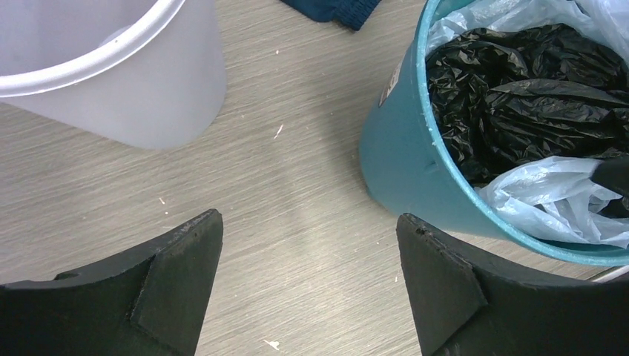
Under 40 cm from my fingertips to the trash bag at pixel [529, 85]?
yep
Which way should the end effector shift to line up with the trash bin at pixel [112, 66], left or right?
left
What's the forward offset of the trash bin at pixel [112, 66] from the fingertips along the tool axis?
9.4 cm
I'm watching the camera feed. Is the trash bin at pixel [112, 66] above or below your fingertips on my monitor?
above
